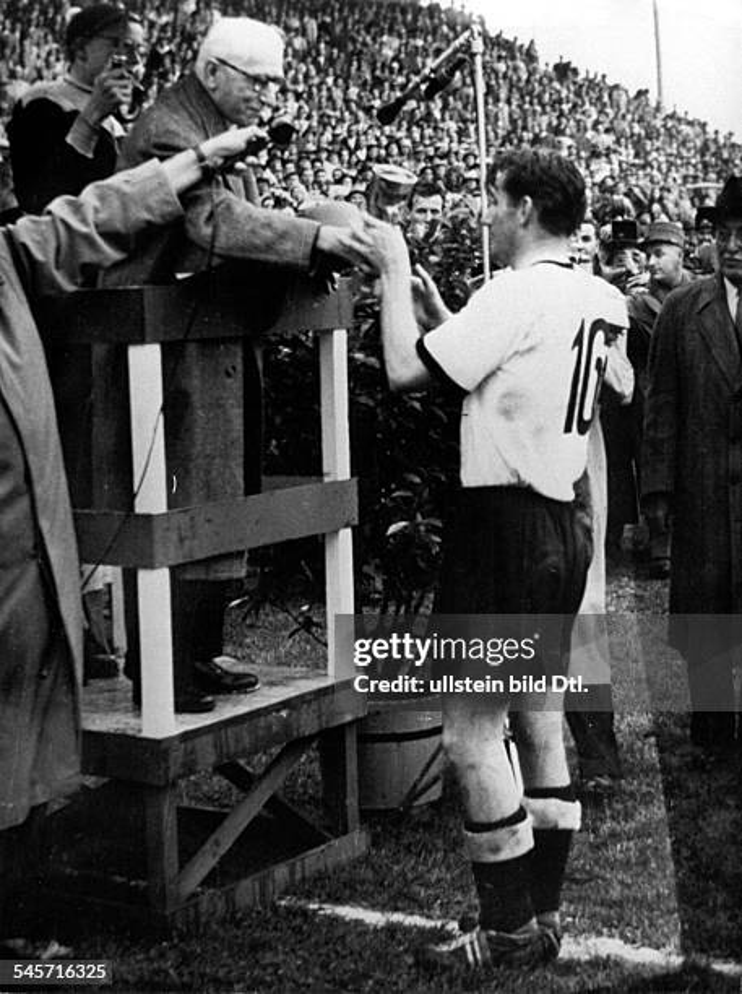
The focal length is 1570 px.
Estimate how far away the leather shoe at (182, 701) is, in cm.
412.9
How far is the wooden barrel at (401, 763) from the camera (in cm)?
480.5
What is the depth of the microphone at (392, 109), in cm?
452.3
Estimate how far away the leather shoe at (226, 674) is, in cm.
432.0
